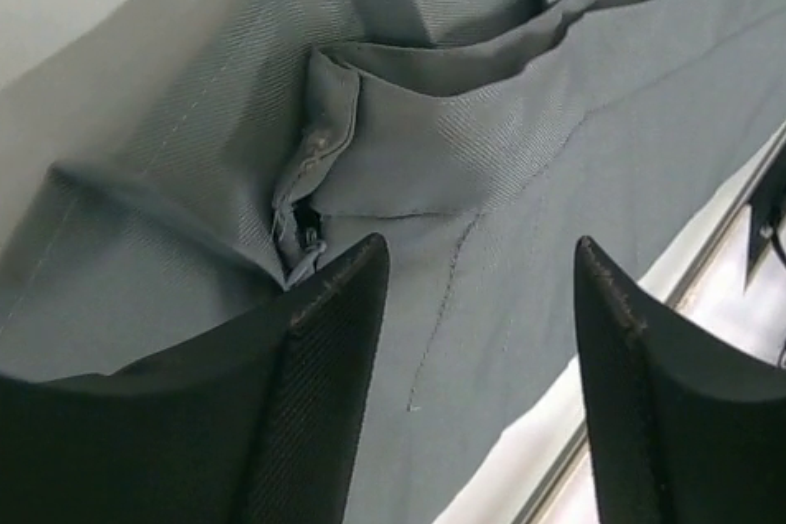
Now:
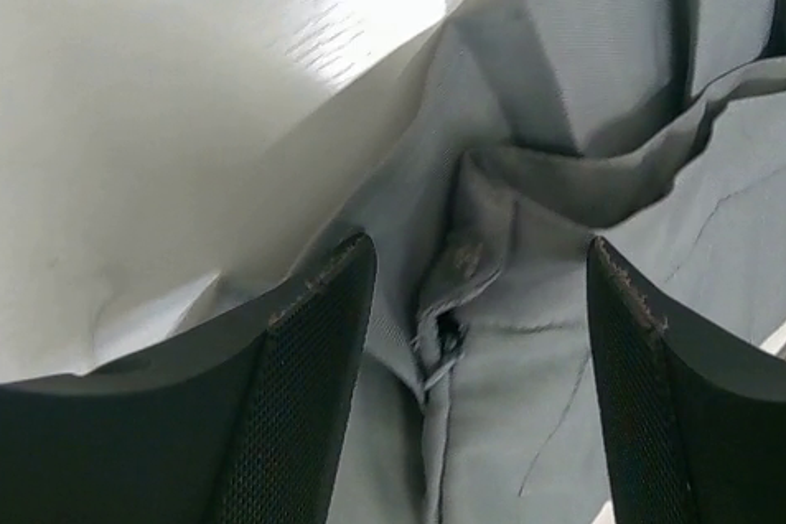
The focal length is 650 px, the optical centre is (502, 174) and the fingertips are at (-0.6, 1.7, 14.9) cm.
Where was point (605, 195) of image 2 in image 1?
[459, 78]
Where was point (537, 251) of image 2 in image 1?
[387, 123]
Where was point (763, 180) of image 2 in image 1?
[630, 95]
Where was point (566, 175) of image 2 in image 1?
[420, 64]
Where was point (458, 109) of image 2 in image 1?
out of view
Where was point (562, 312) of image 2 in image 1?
[426, 198]
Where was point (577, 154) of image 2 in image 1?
[431, 45]
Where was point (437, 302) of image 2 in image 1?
[289, 188]
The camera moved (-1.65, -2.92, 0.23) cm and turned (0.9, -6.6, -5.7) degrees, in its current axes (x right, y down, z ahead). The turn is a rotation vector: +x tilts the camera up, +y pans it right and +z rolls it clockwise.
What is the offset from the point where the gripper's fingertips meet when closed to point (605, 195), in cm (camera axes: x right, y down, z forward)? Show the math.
In image 1: (459, 78)
Lens distortion: small
Corrected for the turn = (459, 78) rotated by (-0.9, 6.6, 5.7) degrees = (543, 88)
Disparity in y = 88 - 195 = -107 px
Pixels from centre = 88 - 174 = -86 px
Depth = (focal length × move down - pixels from centre × move ahead) / disparity = (650 × (-2.92) - (-86) × 0.23) / (-107) = (-1898 - (-19.78)) / (-107) = -1878.22 / (-107) = 17.6 cm
Right of the camera = (x - centre x) × depth / focal length = (605 - 502) × 17.6 / 650 = 2.8 cm
Down from the camera = (y - centre y) × depth / focal length = (195 - 174) × 17.6 / 650 = 0.6 cm
From the fingertips = (right, down, depth) - fingertips = (2.8, 0.6, 17.6) - (-0.6, 1.7, 14.9) = (3.4, -1.1, 2.7) cm
Between the fingers? no
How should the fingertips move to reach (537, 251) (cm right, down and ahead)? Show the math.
In image 1: (387, 123)
Lens distortion: small
Corrected for the turn = (387, 123) rotated by (-0.9, 6.6, 5.7) degrees = (468, 127)
Disparity in y = 127 - 251 = -124 px
Pixels from centre = 127 - 174 = -47 px
Depth = (focal length × move down - pixels from centre × move ahead) / disparity = (650 × (-2.92) - (-47) × 0.23) / (-124) = (-1898 - (-10.81)) / (-124) = -1887.19 / (-124) = 15.2 cm
Right of the camera = (x - centre x) × depth / focal length = (537 - 502) × 15.2 / 650 = 0.8 cm
Down from the camera = (y - centre y) × depth / focal length = (251 - 174) × 15.2 / 650 = 1.8 cm
From the fingertips = (right, down, depth) - fingertips = (0.8, 1.8, 15.2) - (-0.6, 1.7, 14.9) = (1.4, 0.1, 0.3) cm
Between the fingers? yes
